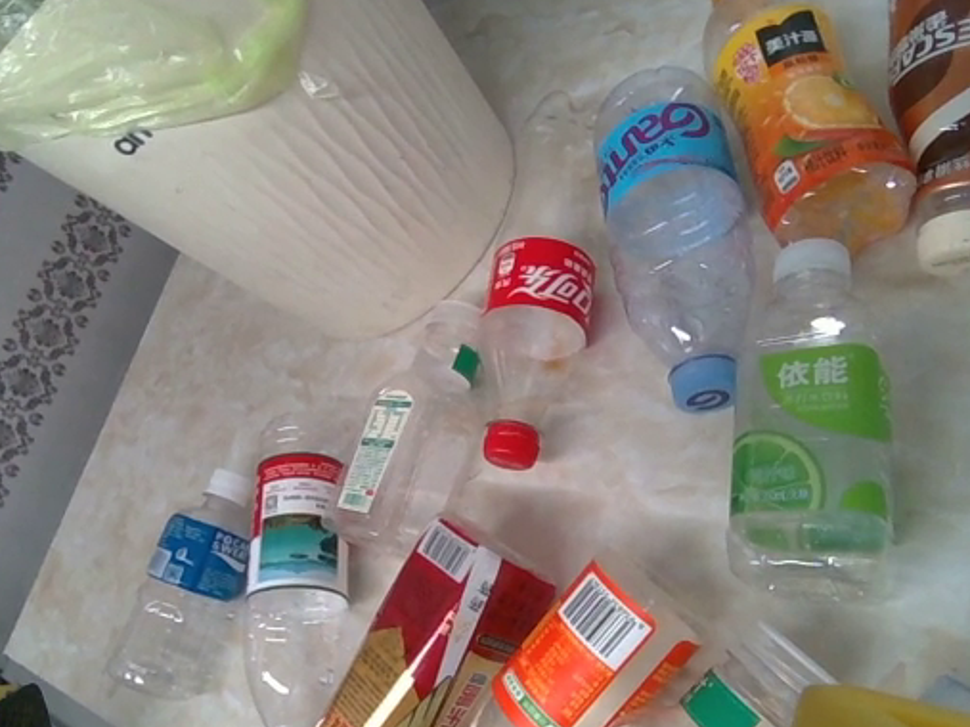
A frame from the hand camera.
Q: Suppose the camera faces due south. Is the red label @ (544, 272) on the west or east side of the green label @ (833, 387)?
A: east
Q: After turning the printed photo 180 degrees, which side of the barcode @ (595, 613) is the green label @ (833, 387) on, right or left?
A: left
